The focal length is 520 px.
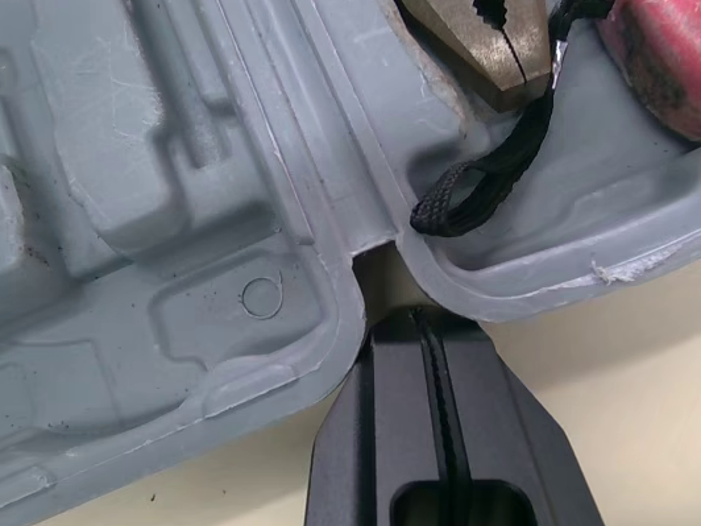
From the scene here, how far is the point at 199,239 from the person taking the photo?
0.333ft

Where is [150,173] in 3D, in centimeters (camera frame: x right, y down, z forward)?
(-3.6, -1.6, 9.4)

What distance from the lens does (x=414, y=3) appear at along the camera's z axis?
0.314 feet

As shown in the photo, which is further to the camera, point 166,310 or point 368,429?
point 166,310

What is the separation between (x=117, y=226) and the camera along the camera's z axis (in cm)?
9.3

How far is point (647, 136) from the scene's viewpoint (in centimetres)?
9.9

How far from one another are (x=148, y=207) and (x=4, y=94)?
0.171 feet

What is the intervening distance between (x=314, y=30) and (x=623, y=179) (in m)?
0.064

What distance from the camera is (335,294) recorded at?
0.081 m

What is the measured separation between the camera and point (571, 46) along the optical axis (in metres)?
0.103

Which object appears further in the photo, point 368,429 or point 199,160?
point 199,160

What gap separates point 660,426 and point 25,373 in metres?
0.127

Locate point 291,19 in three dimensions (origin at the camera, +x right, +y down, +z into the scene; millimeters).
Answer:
(-11, -44, 95)

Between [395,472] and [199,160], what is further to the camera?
[199,160]

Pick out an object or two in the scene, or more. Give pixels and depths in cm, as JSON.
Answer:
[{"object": "pink round tape measure", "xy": [693, 40], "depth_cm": 8.6}]

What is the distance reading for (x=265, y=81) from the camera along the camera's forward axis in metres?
0.093

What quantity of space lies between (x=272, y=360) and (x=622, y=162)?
76 millimetres

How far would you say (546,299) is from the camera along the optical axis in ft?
0.274
